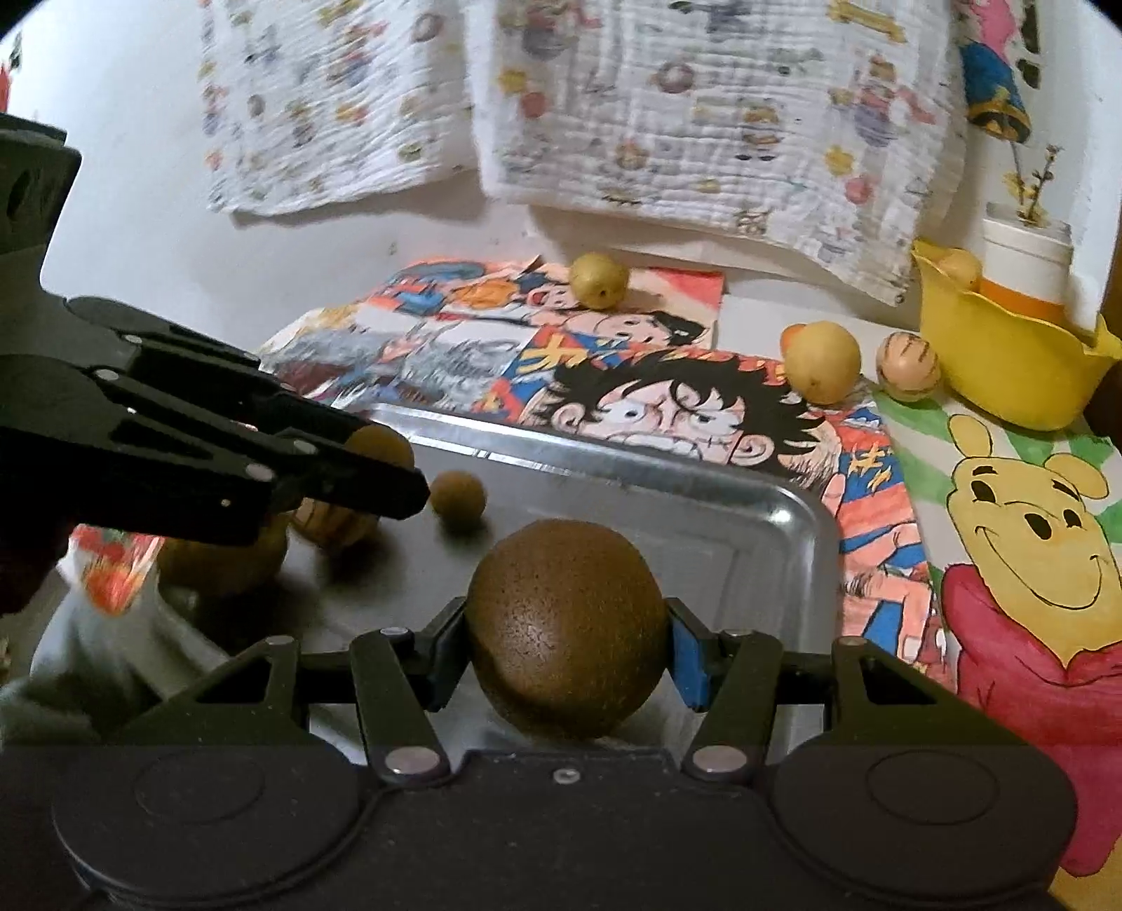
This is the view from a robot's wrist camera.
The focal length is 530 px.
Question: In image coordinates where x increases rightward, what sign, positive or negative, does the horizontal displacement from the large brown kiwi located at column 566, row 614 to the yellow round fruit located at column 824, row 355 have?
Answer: Positive

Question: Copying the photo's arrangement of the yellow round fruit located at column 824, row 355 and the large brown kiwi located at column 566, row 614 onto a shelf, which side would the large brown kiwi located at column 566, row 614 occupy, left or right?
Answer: Left

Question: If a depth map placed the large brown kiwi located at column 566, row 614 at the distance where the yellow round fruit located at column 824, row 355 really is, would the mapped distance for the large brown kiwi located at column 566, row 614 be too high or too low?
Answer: Too high

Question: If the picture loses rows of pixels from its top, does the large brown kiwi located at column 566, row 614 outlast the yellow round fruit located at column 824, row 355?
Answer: Yes

